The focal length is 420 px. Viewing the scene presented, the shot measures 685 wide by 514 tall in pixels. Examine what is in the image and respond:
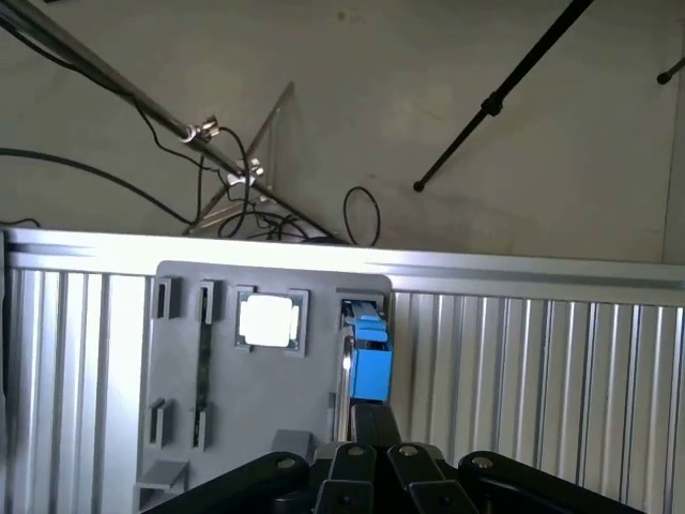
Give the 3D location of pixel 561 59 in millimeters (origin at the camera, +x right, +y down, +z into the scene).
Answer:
(647, -597, 1228)

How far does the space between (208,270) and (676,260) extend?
134.9 cm

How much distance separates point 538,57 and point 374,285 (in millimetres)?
506

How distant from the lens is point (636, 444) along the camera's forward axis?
379 mm

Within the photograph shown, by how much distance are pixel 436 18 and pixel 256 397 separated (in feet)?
4.070

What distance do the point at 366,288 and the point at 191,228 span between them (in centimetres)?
80.1

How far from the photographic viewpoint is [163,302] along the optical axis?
354mm

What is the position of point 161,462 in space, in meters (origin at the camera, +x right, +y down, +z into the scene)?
(-0.161, 0.178, 0.372)

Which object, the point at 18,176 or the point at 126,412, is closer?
the point at 126,412

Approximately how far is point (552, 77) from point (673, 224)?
0.550 m

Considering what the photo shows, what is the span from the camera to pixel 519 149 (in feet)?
4.019

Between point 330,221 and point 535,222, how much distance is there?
0.599 metres

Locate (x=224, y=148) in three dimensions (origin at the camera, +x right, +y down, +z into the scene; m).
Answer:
(-0.344, -0.333, 1.230)

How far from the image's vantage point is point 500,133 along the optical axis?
4.021 feet

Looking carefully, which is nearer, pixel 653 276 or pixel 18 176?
pixel 653 276

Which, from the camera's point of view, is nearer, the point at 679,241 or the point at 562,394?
the point at 562,394

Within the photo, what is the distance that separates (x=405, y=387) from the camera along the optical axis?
380 mm

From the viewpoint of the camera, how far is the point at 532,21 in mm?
1225

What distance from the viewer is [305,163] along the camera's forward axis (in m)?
1.218

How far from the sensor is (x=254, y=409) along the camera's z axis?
0.374 metres

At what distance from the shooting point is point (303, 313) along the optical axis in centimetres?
36.3
